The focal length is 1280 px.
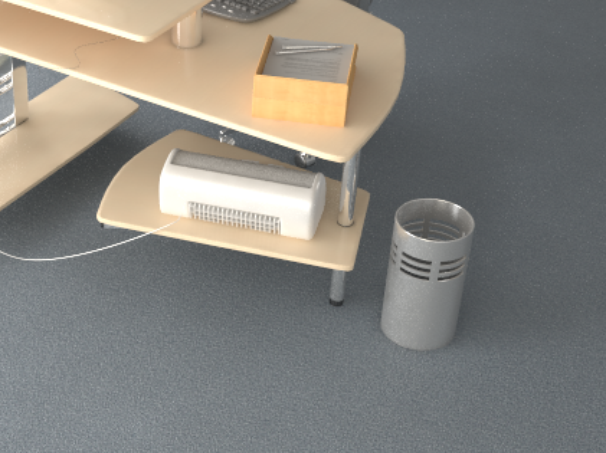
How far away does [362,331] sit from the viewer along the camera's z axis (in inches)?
143

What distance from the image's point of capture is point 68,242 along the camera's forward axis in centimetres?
389

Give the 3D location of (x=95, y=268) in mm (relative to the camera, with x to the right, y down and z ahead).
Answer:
(-621, 126, 3792)

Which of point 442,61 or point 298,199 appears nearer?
point 298,199

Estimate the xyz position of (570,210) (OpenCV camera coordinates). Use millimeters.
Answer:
(851, -51, 4243)

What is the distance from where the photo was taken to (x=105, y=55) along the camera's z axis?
3.36m

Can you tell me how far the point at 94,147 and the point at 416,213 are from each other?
132cm

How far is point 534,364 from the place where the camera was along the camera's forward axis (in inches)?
141

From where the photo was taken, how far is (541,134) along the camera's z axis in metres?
4.64

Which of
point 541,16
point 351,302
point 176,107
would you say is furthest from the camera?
point 541,16

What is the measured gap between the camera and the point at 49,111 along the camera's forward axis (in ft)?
14.0

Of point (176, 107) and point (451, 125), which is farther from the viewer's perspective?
point (451, 125)

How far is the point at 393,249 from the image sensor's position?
3.50 meters

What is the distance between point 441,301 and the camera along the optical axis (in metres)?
3.51

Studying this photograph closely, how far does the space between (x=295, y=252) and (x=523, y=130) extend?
1.50 metres

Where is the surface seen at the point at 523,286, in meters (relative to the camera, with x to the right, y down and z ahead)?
(0.64, 0.18, 3.88)

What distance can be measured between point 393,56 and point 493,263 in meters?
0.83

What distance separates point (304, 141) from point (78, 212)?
48.2 inches

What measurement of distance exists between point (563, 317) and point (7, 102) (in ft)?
6.14

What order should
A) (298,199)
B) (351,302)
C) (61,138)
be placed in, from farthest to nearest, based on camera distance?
(61,138) > (351,302) > (298,199)

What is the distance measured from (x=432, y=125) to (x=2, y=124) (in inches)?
60.3

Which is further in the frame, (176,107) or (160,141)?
(160,141)

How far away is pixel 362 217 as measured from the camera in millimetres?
3615
